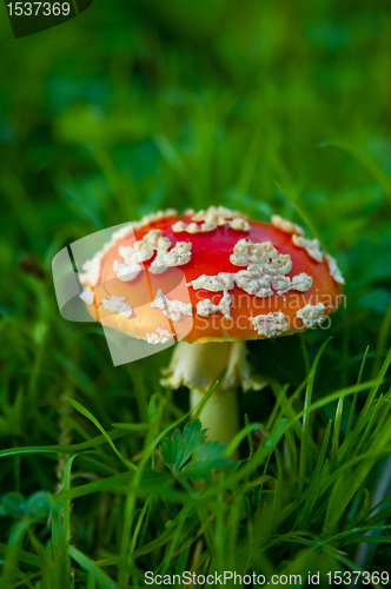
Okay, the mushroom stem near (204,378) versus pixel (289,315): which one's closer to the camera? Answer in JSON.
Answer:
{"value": "pixel (289,315)"}
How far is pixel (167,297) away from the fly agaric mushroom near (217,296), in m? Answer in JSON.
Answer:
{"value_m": 0.017}
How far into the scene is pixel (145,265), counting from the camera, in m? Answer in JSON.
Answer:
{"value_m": 0.191}
